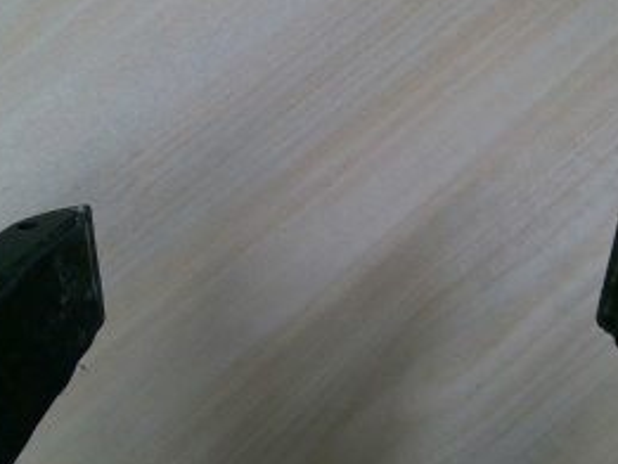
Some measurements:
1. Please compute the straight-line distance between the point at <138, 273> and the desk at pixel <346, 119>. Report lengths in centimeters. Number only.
6.6
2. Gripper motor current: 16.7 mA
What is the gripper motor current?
The gripper motor current is 16.7 mA.
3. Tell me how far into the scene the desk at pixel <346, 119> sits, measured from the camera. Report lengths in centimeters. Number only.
13.5
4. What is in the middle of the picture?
A pale wood-grain surface.
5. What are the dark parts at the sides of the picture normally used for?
They are normally used for gripping and holding objects.
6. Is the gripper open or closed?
The gripper is open.
